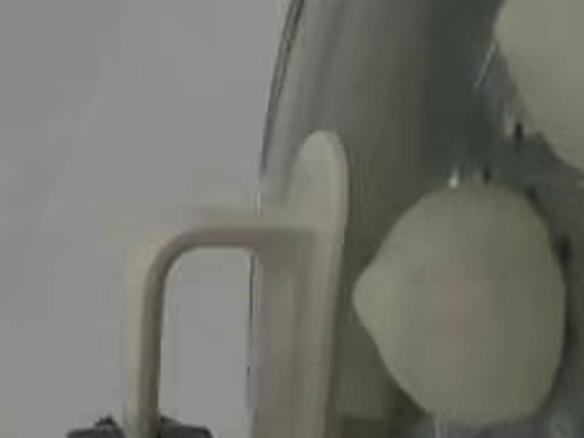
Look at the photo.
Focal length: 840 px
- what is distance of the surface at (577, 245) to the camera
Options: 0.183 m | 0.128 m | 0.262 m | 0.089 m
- 0.262 m
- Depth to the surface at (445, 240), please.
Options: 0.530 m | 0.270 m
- 0.270 m
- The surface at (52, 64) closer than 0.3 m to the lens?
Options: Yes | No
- No
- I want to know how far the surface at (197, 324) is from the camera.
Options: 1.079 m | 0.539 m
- 0.539 m
